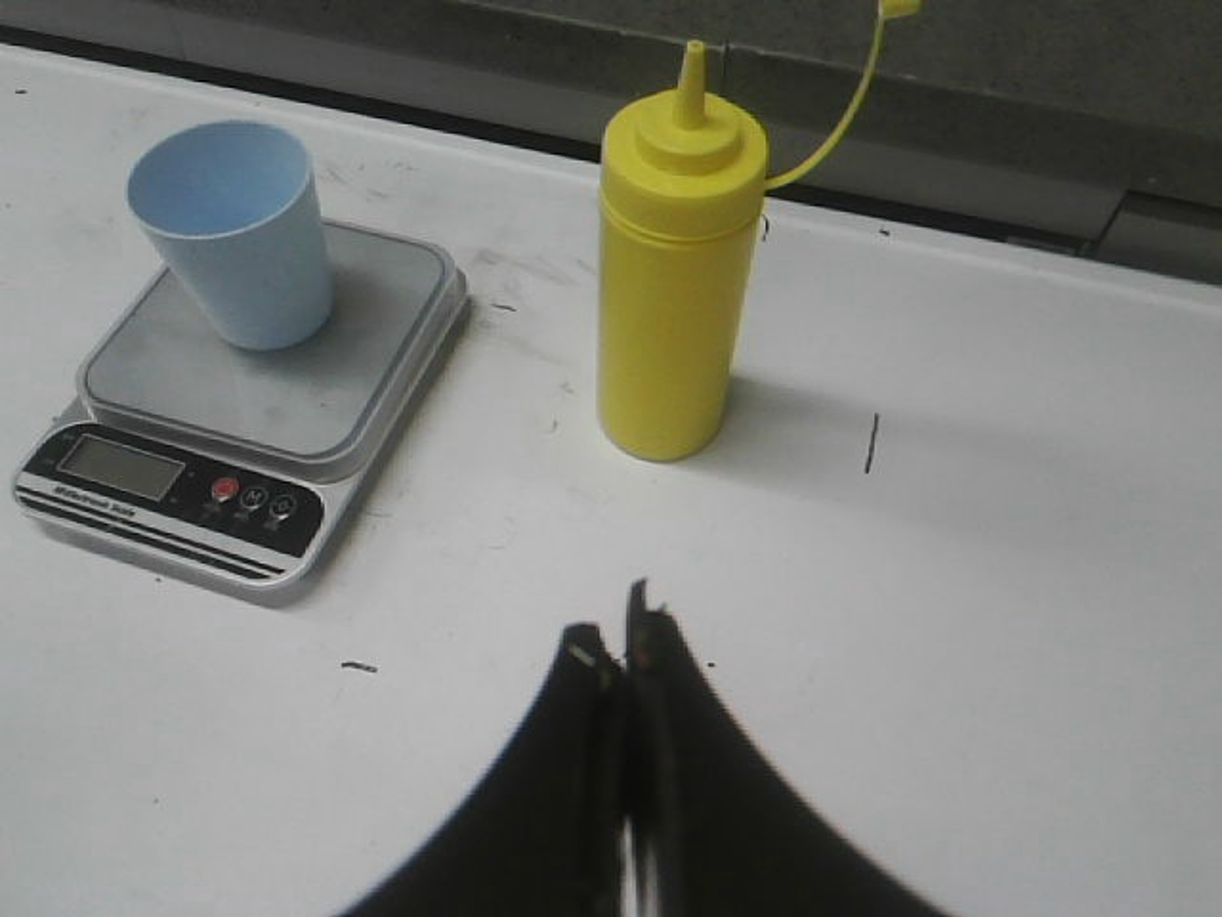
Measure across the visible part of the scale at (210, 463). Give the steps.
True span ≈ 14.9 cm
Opposite edges: (122, 317), (376, 469)
Span in pixels = √((376 - 122)² + (469 - 317)²) = 296 px
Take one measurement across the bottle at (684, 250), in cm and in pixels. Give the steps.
True span ≈ 5.8 cm
Opposite edges: (600, 244), (750, 256)
Span in pixels = √((750 - 600)² + (256 - 244)²) = 150 px
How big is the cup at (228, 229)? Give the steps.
True span ≈ 9.8 cm
Opposite edges: (208, 125), (251, 348)
Span in pixels = √((251 - 208)² + (348 - 125)²) = 227 px
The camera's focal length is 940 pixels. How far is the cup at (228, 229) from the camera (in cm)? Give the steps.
Depth = focal length × true span / span in pixels = 940 × 9.8 / 227 = 40.6 cm
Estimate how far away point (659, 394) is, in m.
0.42
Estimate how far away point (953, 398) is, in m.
0.49
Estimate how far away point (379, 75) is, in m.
0.59
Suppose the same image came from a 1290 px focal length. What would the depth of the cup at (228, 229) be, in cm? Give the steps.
Depth = focal length × true span / span in pixels = 1290 × 9.8 / 227 = 55.7 cm
